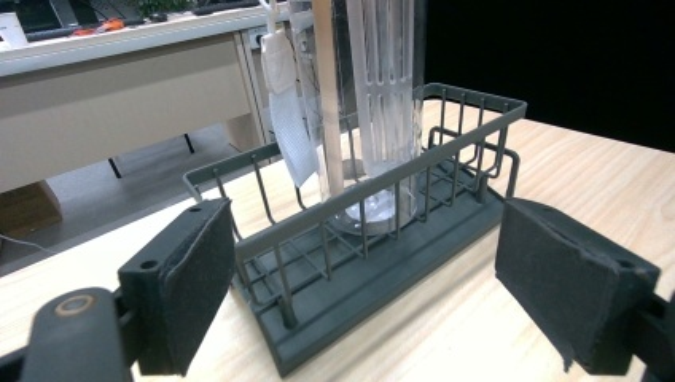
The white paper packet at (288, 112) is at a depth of 21.8 centimetres.
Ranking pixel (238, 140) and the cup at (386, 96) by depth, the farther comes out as pixel (238, 140).
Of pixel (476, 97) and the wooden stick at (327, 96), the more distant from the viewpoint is pixel (476, 97).
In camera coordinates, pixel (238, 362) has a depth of 22.2 centimetres.
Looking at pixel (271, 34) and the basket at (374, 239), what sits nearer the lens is pixel (271, 34).
